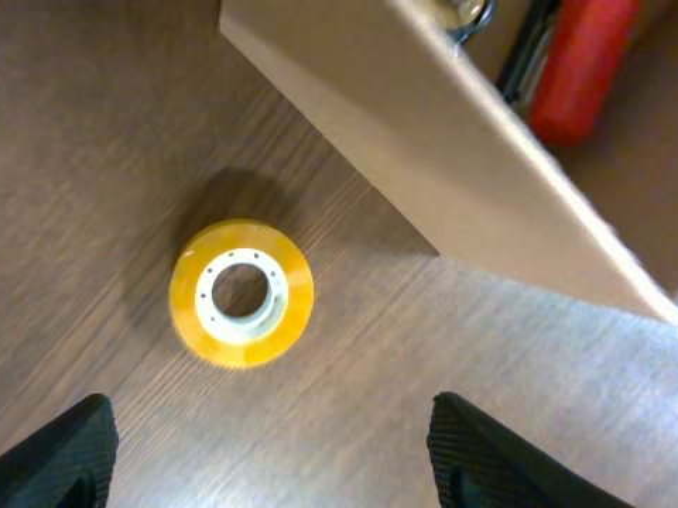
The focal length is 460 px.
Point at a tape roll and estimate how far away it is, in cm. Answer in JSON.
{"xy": [243, 340], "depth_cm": 17.6}
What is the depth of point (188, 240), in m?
0.18
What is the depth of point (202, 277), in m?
0.17
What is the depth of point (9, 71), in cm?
16.5
